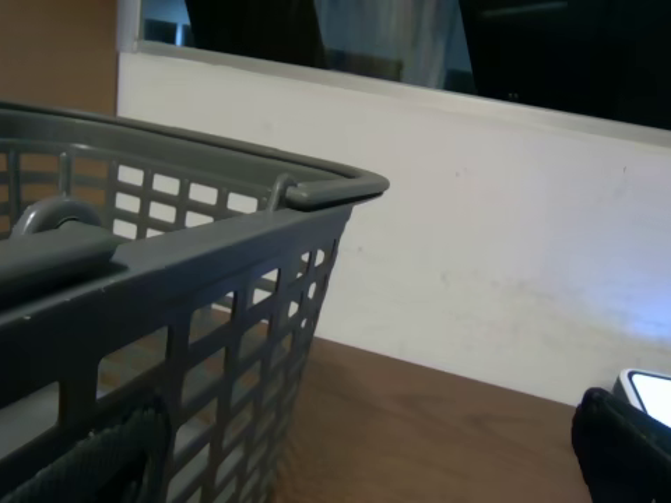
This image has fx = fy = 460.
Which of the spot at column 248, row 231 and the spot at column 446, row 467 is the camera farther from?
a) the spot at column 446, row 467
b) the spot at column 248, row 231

a

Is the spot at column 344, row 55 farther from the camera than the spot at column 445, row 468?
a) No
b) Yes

b

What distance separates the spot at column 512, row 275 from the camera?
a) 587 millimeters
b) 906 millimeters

a

